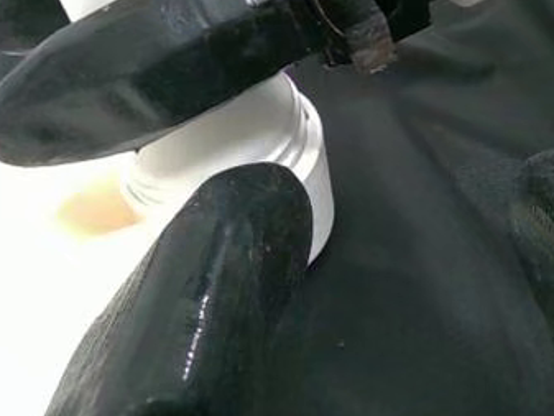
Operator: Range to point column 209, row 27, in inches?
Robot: 4.0 inches
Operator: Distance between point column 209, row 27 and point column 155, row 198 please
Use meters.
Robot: 0.054 meters
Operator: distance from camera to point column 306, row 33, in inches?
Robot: 4.4 inches
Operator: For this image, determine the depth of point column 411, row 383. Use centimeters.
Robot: 15.0 centimeters
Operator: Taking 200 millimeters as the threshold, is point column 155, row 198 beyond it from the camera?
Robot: No
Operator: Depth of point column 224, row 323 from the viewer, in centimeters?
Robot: 6.6 centimeters
